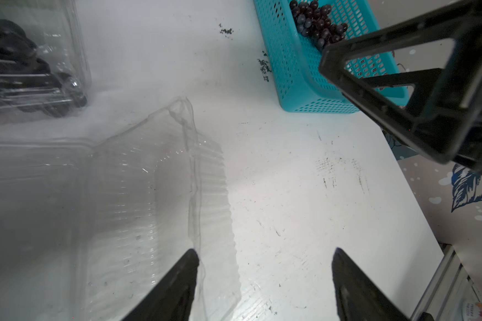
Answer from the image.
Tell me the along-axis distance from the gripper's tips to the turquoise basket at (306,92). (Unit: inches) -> 8.3
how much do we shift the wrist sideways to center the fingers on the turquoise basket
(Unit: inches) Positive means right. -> 2.4
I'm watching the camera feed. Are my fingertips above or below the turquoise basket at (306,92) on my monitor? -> below
